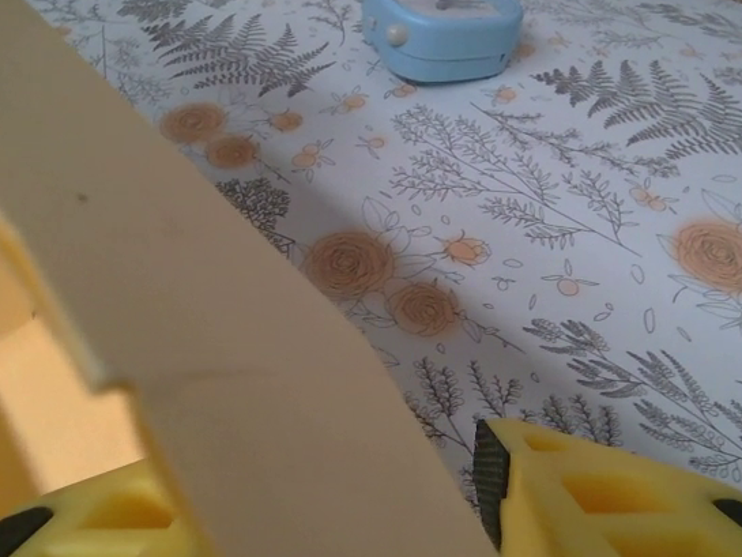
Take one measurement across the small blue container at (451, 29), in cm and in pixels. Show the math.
Real size ≈ 9.9 cm
Opposite edges: (362, 23), (520, 23)
Size in the image = 520 − 362 = 158 px
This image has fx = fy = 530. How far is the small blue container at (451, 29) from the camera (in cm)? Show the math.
Distance = focal length × real size / size in the image = 530 × 9.9 / 158 = 33.2 cm
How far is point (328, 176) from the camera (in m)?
0.28
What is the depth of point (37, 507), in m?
0.06
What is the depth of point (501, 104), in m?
0.33
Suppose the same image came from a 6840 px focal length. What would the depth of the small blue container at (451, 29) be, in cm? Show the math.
Distance = focal length × real size / size in the image = 6840 × 9.9 / 158 = 428.6 cm
